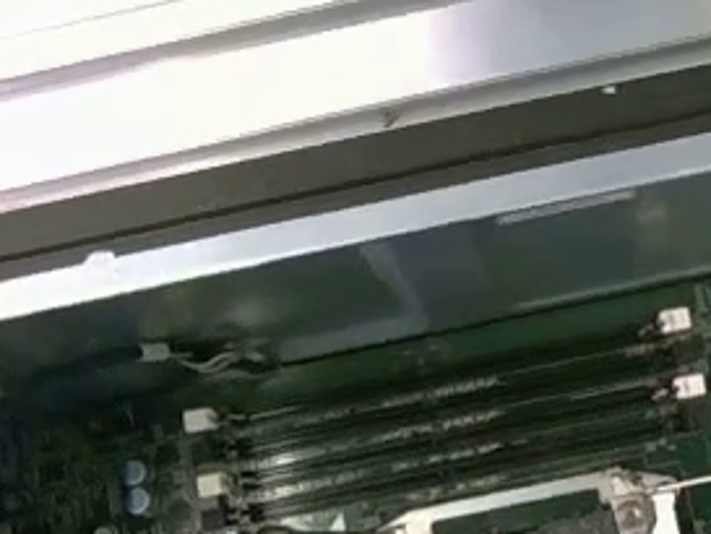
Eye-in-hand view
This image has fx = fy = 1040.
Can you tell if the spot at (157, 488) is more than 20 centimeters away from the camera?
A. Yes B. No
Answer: A. Yes
